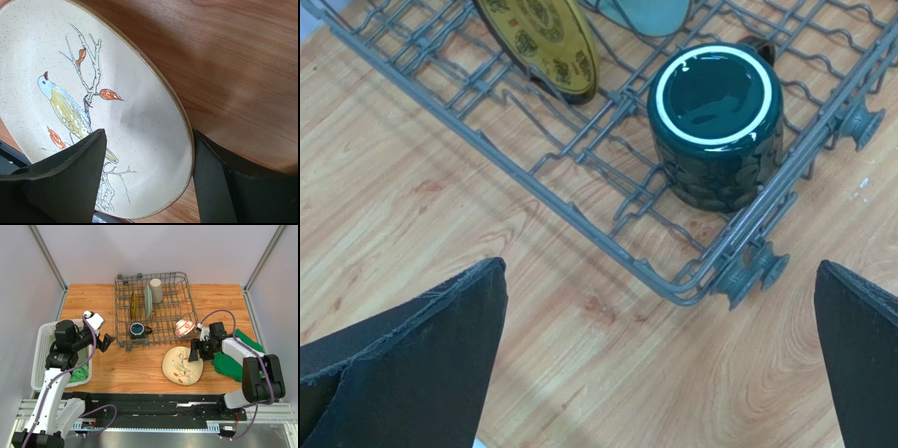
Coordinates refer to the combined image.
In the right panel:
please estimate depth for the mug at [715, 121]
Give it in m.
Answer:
0.330 m
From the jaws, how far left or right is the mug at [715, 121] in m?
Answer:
0.031 m right
